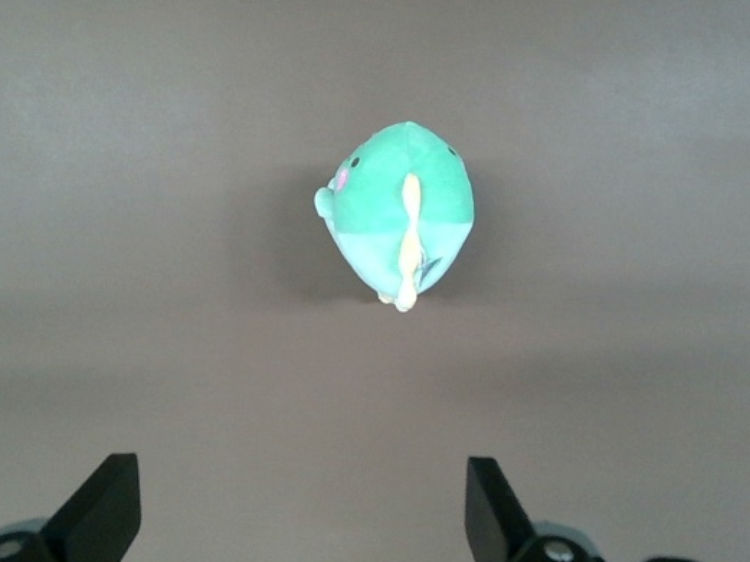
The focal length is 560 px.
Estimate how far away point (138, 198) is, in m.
0.55
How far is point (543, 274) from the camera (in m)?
0.56
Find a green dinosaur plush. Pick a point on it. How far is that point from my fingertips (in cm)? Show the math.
Where the fingertips would meet: at (308, 470), depth ~ 16.4 cm
Green dinosaur plush: at (396, 208), depth ~ 37.5 cm
Forward = object depth - fingertip depth = 37.5 - 16.4 = 21.1 cm
Right of the fingertips ~ 4.6 cm
Down from the fingertips ~ -9.9 cm
Total distance = sqrt(forward**2 + right**2 + down**2) = sqrt(21.1**2 + 4.6**2 + (-9.9)**2) = 23.8 cm
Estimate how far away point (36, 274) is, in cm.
56.4
